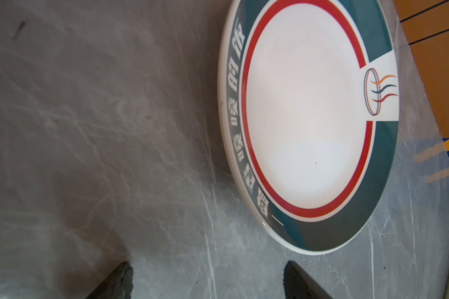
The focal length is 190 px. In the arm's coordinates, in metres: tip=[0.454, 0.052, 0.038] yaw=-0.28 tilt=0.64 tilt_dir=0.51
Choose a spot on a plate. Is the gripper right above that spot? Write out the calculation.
Plate: at (308, 83)
Spot straight below the gripper: (189, 254)
Gap right in the picture: about 0.099 m
Gap up in the picture: about 0.110 m
Picture right, in the arm's axes = (cos(yaw), sin(yaw)) = (cos(-0.28), sin(-0.28)) = (0.961, -0.276)
Picture up, in the arm's axes = (-sin(yaw), cos(yaw)) = (0.276, 0.961)
Move = gap right * picture right + gap up * picture up = 0.099 * (0.961, -0.276) + 0.110 * (0.276, 0.961) = (0.125, 0.078) m
Goal = tip + move = (0.454, 0.052) + (0.125, 0.078) = (0.579, 0.130) m
Length of the move = sqrt(0.125^2 + 0.078^2) = 0.147 m
Lined up (within 0.02 m)? 0.147 >= 0.02, so no
